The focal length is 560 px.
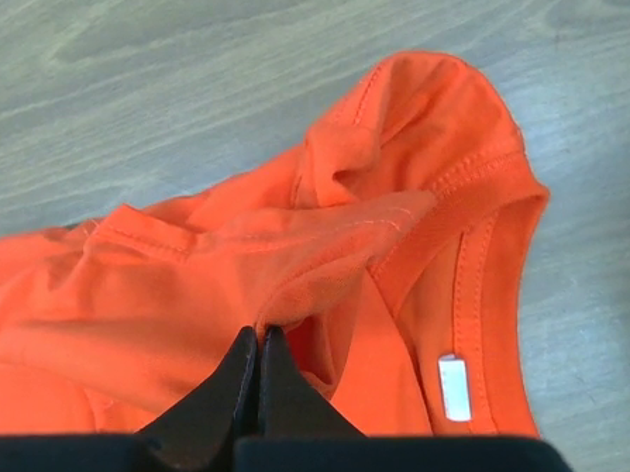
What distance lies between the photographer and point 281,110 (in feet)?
0.840

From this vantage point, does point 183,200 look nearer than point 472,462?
No

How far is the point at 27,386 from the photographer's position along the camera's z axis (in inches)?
10.57

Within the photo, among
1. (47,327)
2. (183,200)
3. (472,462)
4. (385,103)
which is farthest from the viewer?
(183,200)

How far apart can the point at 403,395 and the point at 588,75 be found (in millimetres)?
153

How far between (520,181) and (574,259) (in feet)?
0.142

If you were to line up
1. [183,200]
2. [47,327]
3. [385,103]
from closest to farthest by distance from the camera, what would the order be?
[385,103] → [47,327] → [183,200]

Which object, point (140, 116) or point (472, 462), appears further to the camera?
point (140, 116)

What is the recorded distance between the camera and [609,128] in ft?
0.769

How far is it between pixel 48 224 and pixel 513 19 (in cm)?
23.9

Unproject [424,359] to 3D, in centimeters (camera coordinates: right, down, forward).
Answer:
(4.8, 5.5, 24.3)

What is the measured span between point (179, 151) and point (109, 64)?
2.21 inches

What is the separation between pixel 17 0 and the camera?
275mm

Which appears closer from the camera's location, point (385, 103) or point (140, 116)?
point (385, 103)

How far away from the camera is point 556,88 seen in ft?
0.777

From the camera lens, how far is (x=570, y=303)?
0.240m

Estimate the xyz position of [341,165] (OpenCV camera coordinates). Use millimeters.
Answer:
(9, -25, 199)

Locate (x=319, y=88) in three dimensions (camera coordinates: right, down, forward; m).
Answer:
(0.002, -0.066, 0.253)

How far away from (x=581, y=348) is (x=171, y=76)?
8.75 inches

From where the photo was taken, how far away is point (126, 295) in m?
0.230

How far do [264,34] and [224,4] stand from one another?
0.078 ft

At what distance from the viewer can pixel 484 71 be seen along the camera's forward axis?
24.1cm

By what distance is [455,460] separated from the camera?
3.3 centimetres
